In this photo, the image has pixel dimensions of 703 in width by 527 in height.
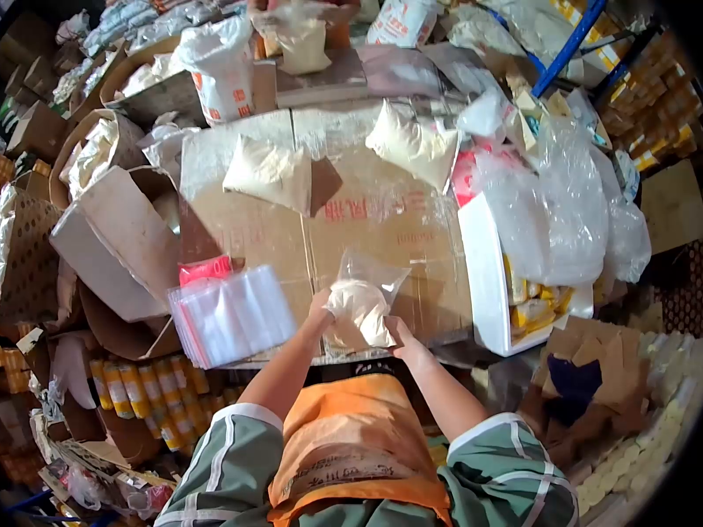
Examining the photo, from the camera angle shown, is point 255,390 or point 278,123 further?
point 278,123

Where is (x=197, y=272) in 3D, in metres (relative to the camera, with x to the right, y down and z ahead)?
(-0.475, 0.034, 0.744)

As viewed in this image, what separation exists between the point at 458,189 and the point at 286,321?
697 mm

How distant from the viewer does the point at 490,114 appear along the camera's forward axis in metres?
0.710

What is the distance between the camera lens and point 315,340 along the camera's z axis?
478 millimetres

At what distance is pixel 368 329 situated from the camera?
1.791 feet

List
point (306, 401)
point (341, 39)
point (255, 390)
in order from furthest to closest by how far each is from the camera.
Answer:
point (341, 39)
point (306, 401)
point (255, 390)

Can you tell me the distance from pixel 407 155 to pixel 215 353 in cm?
87.7

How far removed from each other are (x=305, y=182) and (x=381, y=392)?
637 millimetres

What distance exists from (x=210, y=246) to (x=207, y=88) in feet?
1.918

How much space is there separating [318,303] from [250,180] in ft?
1.490

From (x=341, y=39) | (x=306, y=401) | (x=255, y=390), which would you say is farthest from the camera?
(x=341, y=39)

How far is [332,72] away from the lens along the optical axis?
79.4cm

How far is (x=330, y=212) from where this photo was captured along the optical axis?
833 millimetres

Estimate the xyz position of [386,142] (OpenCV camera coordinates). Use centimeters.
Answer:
(11.8, -38.6, 80.2)

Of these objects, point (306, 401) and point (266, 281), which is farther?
point (266, 281)

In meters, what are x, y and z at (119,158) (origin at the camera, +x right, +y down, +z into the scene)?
(-1.089, -0.490, 0.847)

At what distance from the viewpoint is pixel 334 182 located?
843mm

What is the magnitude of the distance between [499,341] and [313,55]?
1074 millimetres

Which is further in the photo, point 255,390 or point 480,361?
point 480,361

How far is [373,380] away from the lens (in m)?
0.663

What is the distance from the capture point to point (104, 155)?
3.207ft

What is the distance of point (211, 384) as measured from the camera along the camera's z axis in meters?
1.075
